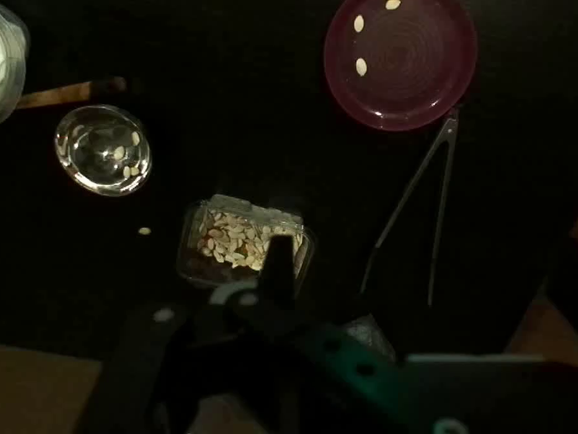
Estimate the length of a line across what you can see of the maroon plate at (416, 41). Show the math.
True span ≈ 18.3 cm
Opposite edges: (324, 53), (476, 53)
Span in pixels = 476 - 324 = 152 px
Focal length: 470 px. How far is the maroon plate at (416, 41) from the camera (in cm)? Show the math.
Distance from the camera = focal length · true span / span in pixels = 470 · 18.3 / 152 = 56.6 cm
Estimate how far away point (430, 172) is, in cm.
65.9
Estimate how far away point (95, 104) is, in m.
0.63
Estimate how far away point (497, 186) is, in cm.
67.0
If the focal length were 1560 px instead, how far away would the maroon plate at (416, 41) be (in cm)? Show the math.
Distance from the camera = focal length · true span / span in pixels = 1560 · 18.3 / 152 = 187.8 cm
